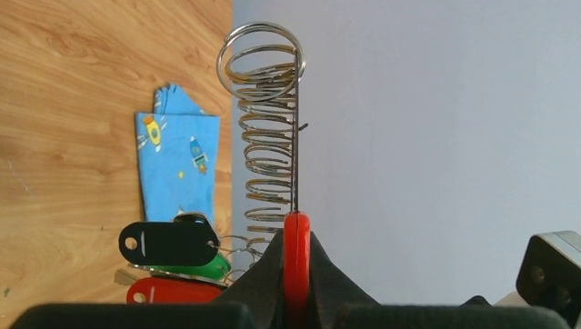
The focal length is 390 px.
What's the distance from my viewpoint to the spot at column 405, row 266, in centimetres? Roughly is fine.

73 cm

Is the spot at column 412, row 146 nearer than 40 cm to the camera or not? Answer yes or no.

No

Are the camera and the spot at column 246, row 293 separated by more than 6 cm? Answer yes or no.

Yes

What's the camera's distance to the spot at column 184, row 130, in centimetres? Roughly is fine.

54 cm

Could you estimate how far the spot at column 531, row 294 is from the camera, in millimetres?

209 mm

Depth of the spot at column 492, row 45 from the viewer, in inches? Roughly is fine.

28 in

